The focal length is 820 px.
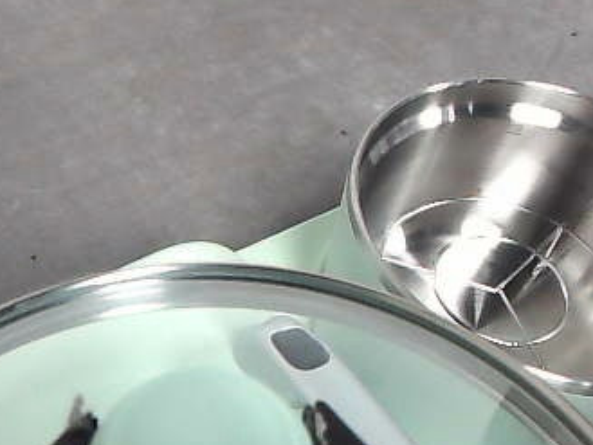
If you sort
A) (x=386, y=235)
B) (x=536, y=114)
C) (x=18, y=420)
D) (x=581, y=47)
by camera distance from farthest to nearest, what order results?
(x=581, y=47), (x=536, y=114), (x=386, y=235), (x=18, y=420)

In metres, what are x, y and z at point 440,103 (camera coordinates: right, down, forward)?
(0.063, -0.053, 0.375)

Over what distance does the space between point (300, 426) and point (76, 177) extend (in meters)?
0.412

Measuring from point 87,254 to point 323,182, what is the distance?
0.517ft

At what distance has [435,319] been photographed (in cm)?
18.4

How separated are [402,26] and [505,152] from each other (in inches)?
10.53

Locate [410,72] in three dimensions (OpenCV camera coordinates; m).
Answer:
(0.081, -0.108, 0.607)

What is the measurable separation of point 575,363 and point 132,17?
39.4 cm

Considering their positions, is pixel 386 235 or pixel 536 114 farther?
pixel 536 114

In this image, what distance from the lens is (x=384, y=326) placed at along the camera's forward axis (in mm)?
186

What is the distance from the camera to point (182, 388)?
0.381 feet

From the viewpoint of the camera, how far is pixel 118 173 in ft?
1.650

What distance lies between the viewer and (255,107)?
22.05 inches

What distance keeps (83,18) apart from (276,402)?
535 mm

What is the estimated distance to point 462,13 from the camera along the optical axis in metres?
0.660

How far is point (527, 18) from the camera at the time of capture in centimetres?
66.8

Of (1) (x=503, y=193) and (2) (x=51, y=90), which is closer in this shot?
(1) (x=503, y=193)

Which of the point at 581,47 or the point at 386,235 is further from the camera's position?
the point at 581,47

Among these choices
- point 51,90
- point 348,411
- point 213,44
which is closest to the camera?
point 348,411

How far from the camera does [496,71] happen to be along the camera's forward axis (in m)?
0.622

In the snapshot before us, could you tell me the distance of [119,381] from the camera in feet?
0.598

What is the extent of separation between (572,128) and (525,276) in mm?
71

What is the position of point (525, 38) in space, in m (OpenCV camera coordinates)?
(0.172, -0.139, 0.651)
